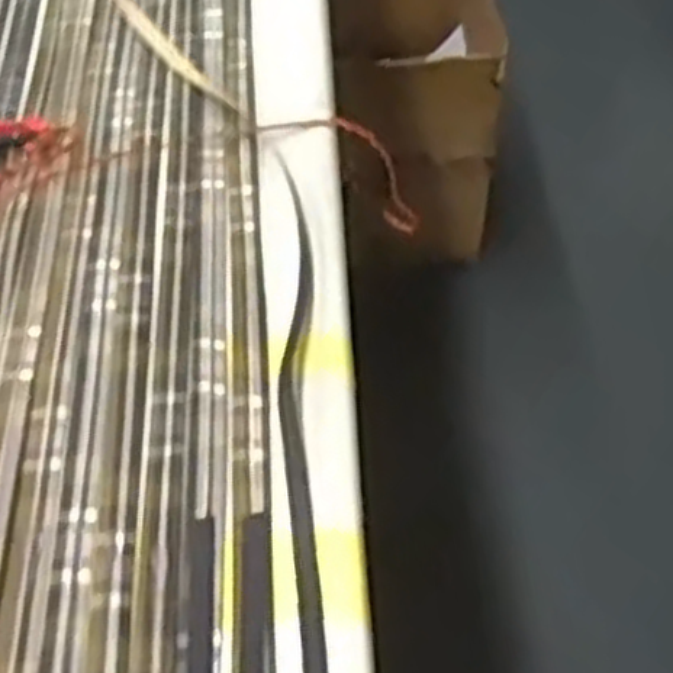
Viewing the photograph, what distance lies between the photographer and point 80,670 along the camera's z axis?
41.3 cm

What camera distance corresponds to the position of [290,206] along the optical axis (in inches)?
22.52

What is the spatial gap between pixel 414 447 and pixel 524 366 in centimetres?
21.0

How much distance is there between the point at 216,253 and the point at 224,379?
84mm

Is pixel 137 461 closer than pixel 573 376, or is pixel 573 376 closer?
pixel 137 461

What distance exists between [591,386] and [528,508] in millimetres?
208

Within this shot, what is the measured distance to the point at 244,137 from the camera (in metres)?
0.620

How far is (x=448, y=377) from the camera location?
5.250 feet

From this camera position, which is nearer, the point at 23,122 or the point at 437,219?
the point at 23,122

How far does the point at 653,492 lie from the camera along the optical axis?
1.667m

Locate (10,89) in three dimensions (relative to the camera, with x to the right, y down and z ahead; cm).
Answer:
(-19.0, -14.4, 65.5)

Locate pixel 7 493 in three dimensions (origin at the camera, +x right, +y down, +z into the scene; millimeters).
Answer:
(-134, 64, 465)

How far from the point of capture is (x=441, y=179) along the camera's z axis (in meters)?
1.517

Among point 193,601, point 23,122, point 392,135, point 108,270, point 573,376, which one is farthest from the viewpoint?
point 573,376

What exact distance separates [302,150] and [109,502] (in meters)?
0.231

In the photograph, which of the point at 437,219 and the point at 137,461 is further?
the point at 437,219

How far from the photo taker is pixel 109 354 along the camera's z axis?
516 mm

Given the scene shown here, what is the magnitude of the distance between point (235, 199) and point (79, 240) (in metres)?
0.083

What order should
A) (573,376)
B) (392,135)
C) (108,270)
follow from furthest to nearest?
(573,376), (392,135), (108,270)

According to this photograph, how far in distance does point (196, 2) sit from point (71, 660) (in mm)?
449

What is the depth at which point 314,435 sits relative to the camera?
483 millimetres

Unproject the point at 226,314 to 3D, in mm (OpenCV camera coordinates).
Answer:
(-51, -11, 530)

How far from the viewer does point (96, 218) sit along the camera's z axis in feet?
1.889
